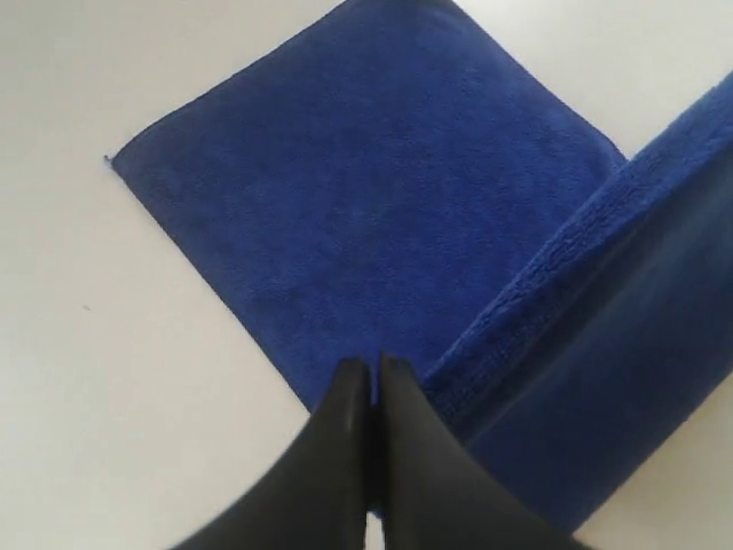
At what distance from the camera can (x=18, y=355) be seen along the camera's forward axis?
1.195ft

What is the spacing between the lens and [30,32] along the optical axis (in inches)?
18.43

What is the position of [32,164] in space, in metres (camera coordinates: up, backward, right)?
(0.063, -0.419, -0.244)

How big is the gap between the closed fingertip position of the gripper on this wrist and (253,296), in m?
0.256

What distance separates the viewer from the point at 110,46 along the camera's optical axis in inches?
18.09

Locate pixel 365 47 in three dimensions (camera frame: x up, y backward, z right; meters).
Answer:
(0.157, -0.440, 0.001)

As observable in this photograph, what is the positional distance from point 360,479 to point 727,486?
337mm

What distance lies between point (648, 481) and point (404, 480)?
1.035 ft

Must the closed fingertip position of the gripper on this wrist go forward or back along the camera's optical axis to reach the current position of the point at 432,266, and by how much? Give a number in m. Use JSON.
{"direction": "forward", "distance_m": 0.250}

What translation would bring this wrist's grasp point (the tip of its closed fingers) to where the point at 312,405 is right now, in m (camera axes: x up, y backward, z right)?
(-0.063, -0.225, -0.034)

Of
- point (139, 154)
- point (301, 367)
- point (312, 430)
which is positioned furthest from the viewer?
point (139, 154)

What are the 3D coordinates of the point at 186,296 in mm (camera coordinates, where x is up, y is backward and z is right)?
(-31, -378, -119)

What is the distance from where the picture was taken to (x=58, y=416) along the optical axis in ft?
1.145

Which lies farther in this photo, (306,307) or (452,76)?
(452,76)

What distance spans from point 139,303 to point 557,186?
0.296 meters

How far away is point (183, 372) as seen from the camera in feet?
1.175

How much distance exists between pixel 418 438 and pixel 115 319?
0.337 meters

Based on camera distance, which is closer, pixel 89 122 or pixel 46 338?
pixel 46 338

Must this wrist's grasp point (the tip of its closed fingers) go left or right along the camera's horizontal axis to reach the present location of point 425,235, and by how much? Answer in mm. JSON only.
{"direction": "right", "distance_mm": 39}

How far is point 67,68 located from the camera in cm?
45.3

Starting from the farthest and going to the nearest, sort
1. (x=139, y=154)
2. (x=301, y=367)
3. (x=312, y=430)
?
(x=139, y=154) → (x=301, y=367) → (x=312, y=430)

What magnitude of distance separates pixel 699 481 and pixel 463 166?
0.783 feet

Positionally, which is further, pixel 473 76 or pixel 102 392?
pixel 473 76

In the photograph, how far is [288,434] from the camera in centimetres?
34.2

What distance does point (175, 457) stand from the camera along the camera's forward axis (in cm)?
33.8

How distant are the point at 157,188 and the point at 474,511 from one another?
373mm

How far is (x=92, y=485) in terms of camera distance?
333 millimetres
